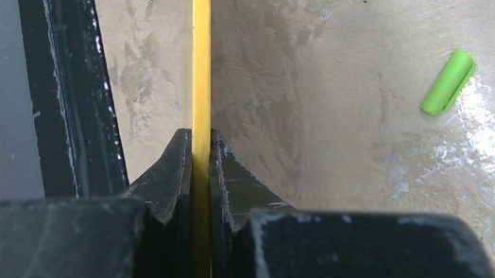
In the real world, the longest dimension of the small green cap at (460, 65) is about 4.0 centimetres.
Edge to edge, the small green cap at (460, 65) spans 1.5 centimetres.
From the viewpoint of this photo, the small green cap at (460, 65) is 21.9 centimetres away.
